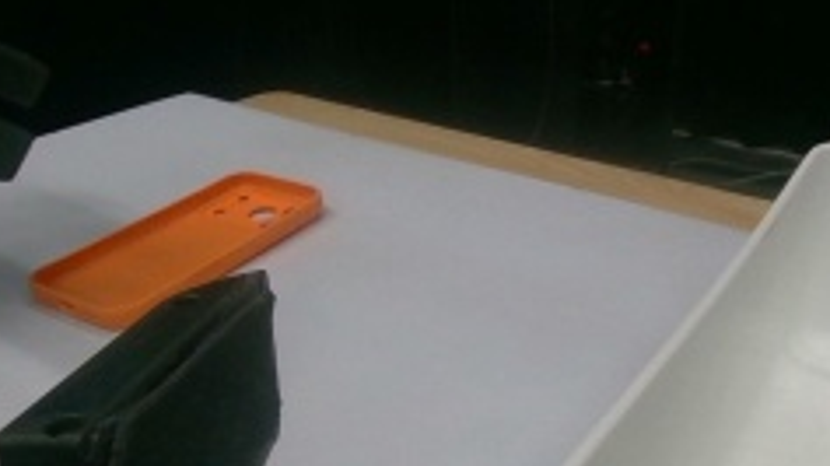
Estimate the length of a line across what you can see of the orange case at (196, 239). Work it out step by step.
True span ≈ 15.7 cm
Edges: (60, 308), (305, 186)
Span in pixels = √((305 - 60)² + (308 - 186)²) = 274 px
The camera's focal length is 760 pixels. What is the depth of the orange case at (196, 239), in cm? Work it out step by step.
Distance from the camera = focal length × true span / span in pixels = 760 × 15.7 / 274 = 43.5 cm
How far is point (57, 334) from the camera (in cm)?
35.3
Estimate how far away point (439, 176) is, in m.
0.520
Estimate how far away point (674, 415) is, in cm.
20.0
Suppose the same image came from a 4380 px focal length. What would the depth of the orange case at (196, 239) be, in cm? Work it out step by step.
Distance from the camera = focal length × true span / span in pixels = 4380 × 15.7 / 274 = 251.0 cm
